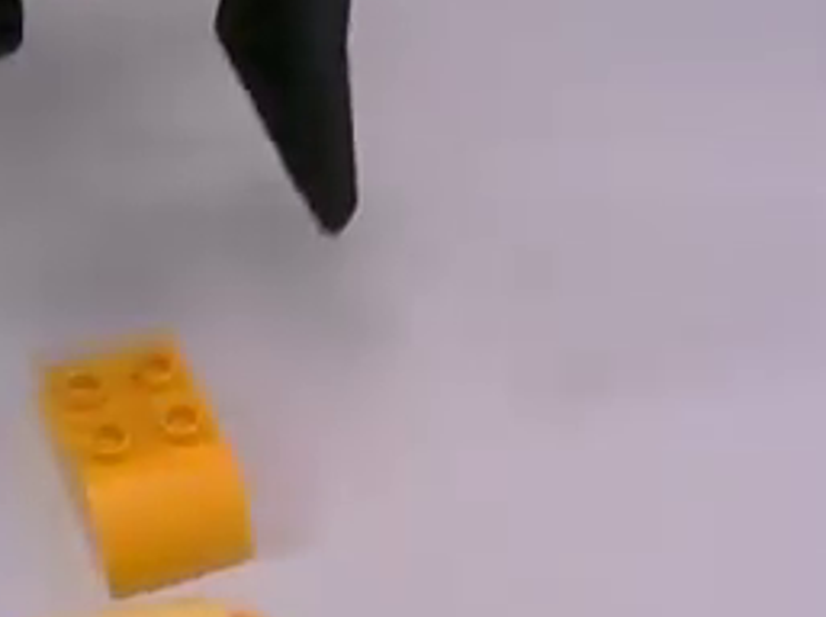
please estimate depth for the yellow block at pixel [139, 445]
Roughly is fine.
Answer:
267 mm
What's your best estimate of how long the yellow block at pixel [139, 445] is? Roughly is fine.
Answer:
54 mm
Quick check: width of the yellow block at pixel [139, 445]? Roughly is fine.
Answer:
33 mm
